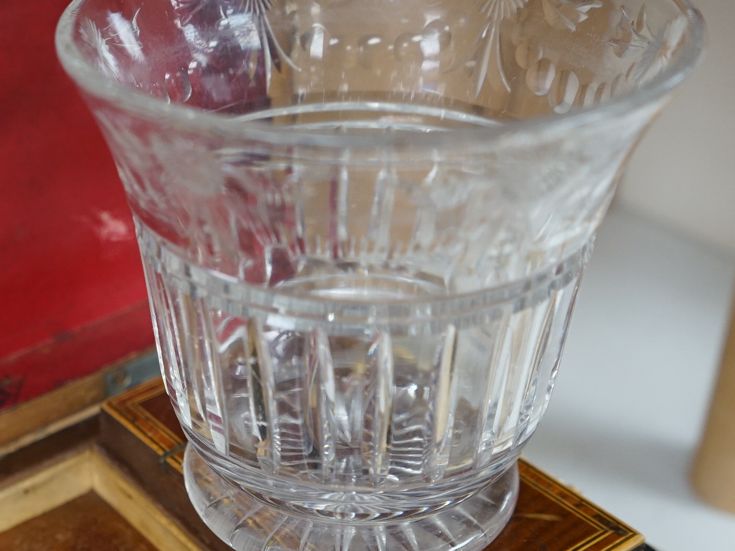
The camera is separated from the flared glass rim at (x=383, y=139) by 0.30 m.
